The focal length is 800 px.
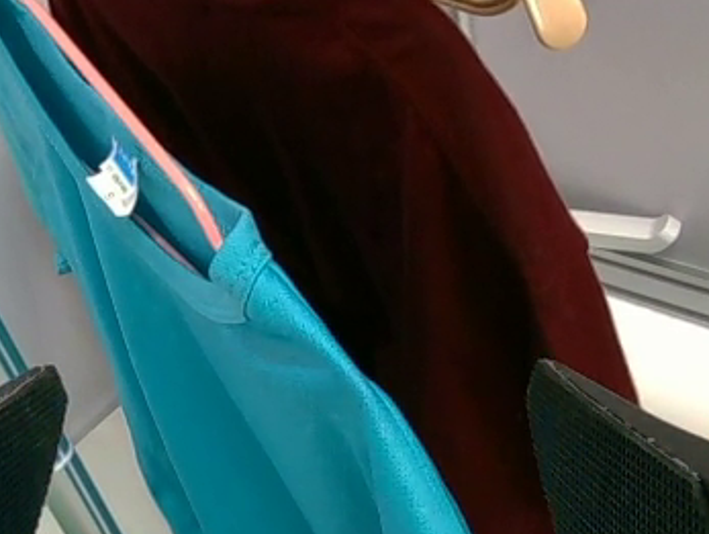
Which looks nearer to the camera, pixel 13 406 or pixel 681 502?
pixel 681 502

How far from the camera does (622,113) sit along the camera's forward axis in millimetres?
720

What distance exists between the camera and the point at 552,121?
77.2 cm

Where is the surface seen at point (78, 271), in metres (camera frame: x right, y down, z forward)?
(-0.143, 0.002, 0.405)

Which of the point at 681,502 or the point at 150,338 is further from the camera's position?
the point at 150,338

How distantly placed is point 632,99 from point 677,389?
0.253 metres

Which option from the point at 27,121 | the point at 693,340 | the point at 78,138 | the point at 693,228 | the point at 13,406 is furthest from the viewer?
the point at 693,228

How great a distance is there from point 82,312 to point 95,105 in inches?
17.26

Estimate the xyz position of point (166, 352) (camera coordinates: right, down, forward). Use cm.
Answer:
(-9.0, 4.1, 37.5)

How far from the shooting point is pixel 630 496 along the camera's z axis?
10.6 cm

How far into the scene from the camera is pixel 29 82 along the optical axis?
0.336m

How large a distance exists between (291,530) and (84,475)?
0.357ft

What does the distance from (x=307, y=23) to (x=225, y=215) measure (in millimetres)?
81

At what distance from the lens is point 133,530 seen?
0.626m

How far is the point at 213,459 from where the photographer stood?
403mm

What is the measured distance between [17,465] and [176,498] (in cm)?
37.7

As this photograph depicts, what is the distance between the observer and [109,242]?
0.344 meters

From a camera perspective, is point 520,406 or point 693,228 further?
point 693,228

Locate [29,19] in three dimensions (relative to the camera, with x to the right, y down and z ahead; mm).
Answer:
(-133, -101, 320)

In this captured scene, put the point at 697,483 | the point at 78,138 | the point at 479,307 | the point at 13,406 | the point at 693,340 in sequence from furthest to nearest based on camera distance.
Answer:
the point at 693,340, the point at 78,138, the point at 479,307, the point at 13,406, the point at 697,483

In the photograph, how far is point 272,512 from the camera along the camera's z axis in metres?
0.405

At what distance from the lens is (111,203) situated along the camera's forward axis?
307 millimetres

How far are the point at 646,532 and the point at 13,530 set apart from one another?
9.2 cm
